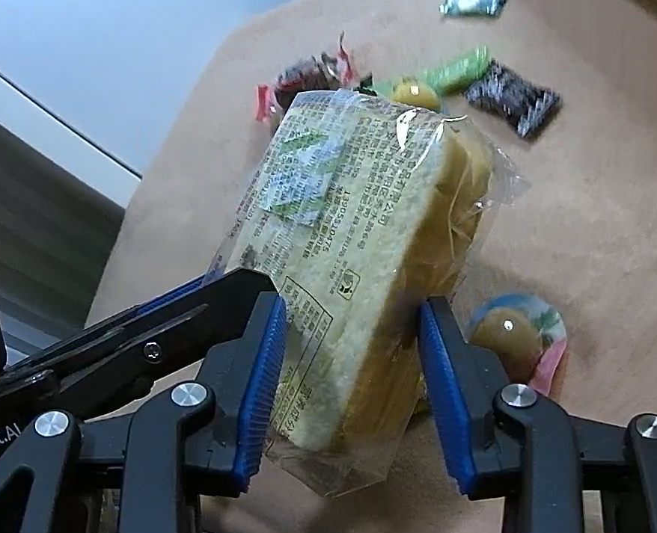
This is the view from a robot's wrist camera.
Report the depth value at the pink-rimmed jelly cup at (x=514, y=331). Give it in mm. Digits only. 157
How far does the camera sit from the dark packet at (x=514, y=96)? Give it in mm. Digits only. 201
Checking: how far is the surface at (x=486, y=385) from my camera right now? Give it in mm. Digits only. 87
